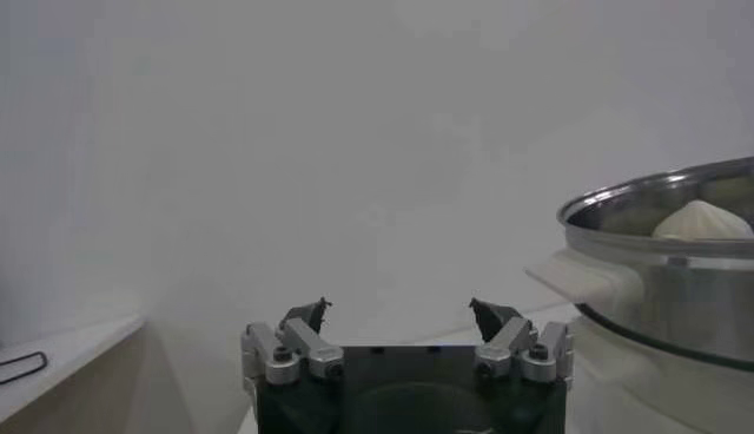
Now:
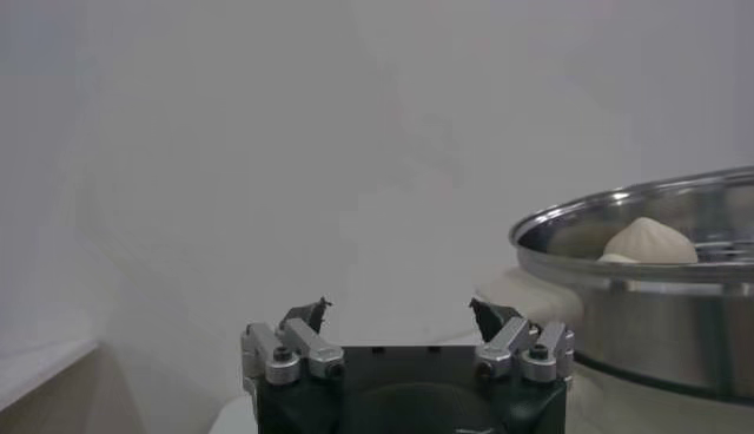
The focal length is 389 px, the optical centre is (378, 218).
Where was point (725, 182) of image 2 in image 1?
out of view
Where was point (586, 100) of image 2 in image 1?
[629, 83]
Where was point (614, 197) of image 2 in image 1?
[668, 179]
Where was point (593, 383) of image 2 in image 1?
[650, 362]
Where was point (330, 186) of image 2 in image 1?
[366, 172]
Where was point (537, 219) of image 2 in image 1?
[585, 202]
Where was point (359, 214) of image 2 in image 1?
[395, 199]
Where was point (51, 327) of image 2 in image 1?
[102, 305]
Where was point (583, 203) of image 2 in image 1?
[634, 185]
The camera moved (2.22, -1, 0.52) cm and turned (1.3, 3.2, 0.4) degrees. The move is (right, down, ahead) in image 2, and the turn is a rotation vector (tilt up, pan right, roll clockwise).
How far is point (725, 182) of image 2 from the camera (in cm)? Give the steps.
In image 1: out of view, so can't triangulate
Estimated depth ~ 37.7 cm
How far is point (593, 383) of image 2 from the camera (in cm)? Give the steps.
In image 1: (650, 362)
Lens distortion: small
With the camera's turn undone = (650, 362) rotated by (-1.3, -3.2, -0.4) degrees = (622, 365)
Shift in x = 622 - 593 = 29 px
Pixels from centre = 622 - 378 = 244 px
Depth = (focal length * move right - pixels from centre * move ahead) / shift = (389 * 2.22 - 244 * 0.52) / 29 = (863.58 - 126.88) / 29 = 736.7 / 29 = 25.4 cm
